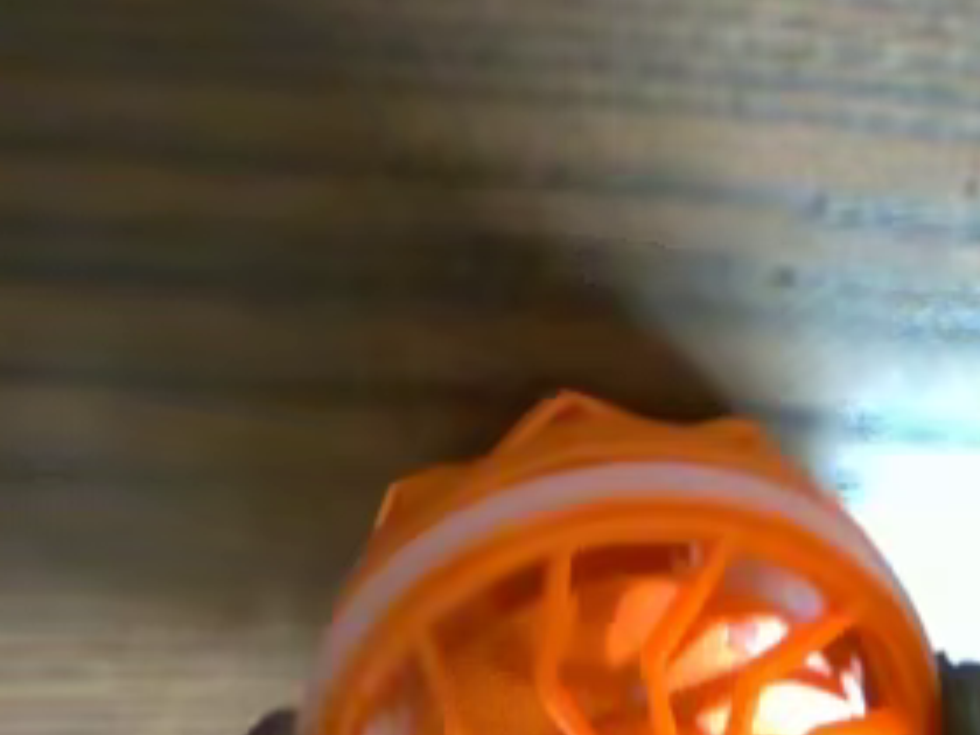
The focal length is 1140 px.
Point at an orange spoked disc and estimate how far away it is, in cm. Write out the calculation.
Location: (621, 712)
Endpoints: (312, 693), (932, 686)
Size in pixels = sqrt((932 - 312)^2 + (693 - 686)^2) = 620 px
Real size: about 4.8 cm
Distance from the camera = focal length * real size / size in pixels = 1140 * 4.8 / 620 = 8.8 cm
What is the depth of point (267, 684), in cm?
11.4
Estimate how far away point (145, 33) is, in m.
0.10
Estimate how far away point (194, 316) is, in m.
0.10
